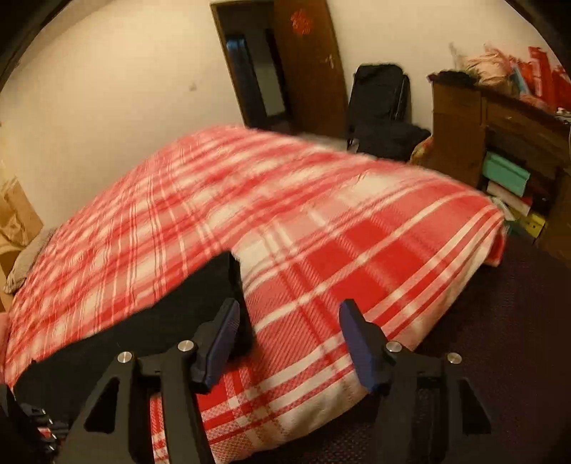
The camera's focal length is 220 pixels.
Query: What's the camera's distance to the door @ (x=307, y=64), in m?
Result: It's roughly 1.866 metres from the lens.
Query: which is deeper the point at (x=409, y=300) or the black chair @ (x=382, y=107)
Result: Probably the black chair @ (x=382, y=107).
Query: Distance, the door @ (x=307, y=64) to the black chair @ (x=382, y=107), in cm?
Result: 113.5 centimetres or so.
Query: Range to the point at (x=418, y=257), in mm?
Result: 143 millimetres from the camera.
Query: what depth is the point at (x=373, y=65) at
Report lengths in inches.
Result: It's 54.4 inches away.
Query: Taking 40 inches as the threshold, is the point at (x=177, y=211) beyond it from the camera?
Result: no
